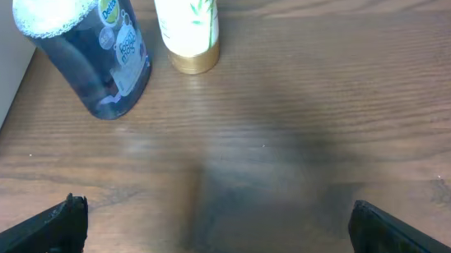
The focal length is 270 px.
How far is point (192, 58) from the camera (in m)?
0.23
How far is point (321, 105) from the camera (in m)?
0.22
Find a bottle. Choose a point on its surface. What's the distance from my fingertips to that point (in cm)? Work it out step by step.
Where the fingertips would meet: pixel (216, 220), depth ≈ 9.5 cm
Bottle: pixel (74, 16), depth ≈ 15.1 cm
Forward = object depth - fingertip depth = 15.1 - 9.5 = 5.6 cm
Right of the fingertips ≈ -8.1 cm
Down from the fingertips ≈ -9.5 cm
Distance = √(forward² + right² + down²) = √(5.6² + (-8.1)² + (-9.5)²) = 13.7 cm
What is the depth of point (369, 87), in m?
0.23
